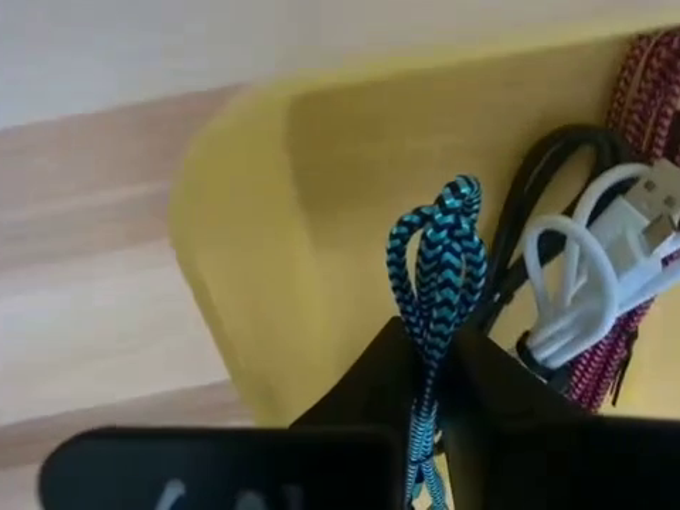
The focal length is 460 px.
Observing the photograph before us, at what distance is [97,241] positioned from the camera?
12.5cm

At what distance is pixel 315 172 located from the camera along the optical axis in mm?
120

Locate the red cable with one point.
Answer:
(669, 85)

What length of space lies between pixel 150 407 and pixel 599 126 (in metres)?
0.161

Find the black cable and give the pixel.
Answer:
(558, 162)

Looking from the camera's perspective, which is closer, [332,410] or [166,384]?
[332,410]

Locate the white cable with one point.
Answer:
[622,233]

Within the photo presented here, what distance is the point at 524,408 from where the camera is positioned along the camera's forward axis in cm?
6.1

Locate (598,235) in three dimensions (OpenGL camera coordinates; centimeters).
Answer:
(6.4, 0.5, -10.8)

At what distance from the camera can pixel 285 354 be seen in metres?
0.149

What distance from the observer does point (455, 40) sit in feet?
0.349

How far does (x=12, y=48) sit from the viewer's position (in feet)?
0.336

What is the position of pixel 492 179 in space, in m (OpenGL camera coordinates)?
(0.042, 0.021, -0.125)

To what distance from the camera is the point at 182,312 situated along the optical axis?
0.138 m

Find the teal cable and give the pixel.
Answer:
[438,269]

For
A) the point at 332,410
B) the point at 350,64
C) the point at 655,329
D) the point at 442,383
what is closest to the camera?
the point at 332,410

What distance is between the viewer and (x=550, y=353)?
11.8cm

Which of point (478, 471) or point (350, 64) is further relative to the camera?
point (350, 64)

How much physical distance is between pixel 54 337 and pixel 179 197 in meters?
0.060

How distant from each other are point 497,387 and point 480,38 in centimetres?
8.2

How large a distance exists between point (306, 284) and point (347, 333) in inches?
0.91
